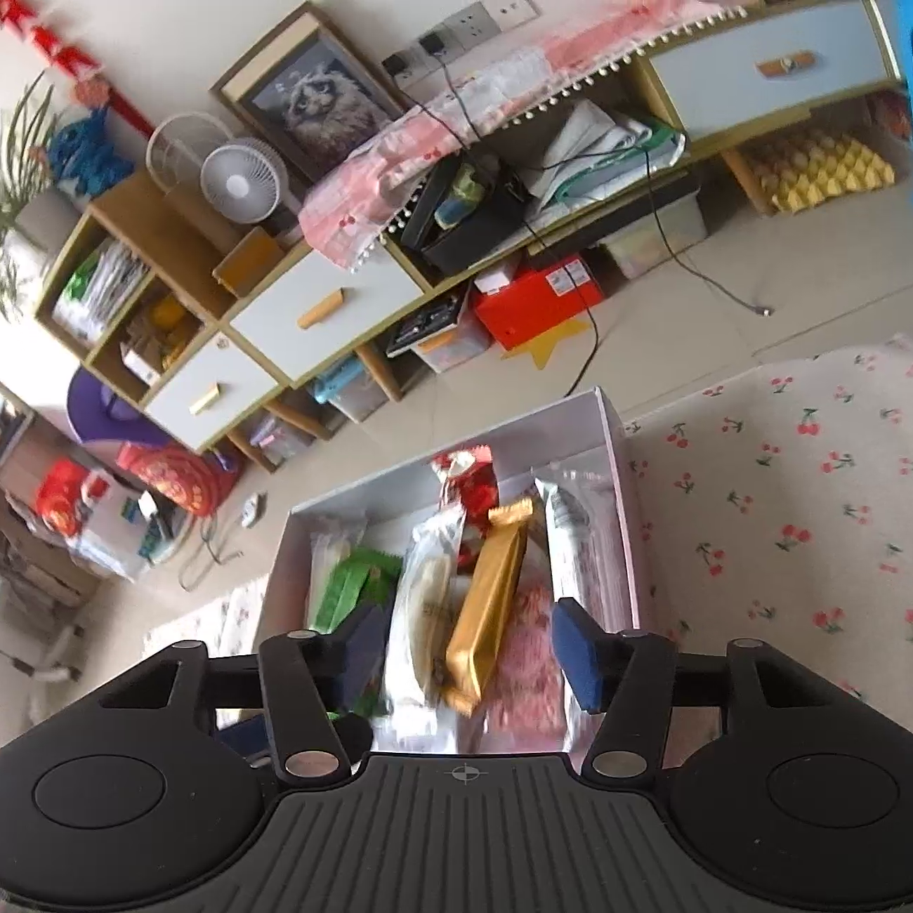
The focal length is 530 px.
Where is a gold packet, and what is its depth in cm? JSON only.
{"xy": [475, 642], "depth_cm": 23.4}
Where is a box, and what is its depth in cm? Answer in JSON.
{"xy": [538, 299], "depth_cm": 92.3}
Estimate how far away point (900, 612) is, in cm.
16.0
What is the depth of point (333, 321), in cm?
96.5
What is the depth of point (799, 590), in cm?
19.6
